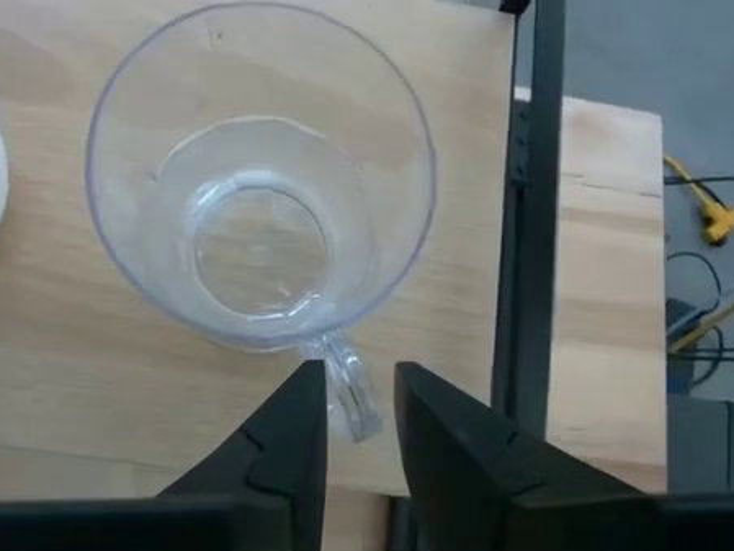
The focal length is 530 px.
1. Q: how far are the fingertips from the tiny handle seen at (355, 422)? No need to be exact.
0.08 m.
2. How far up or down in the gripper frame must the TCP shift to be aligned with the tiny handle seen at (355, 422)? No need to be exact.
Down: 0.05 m.
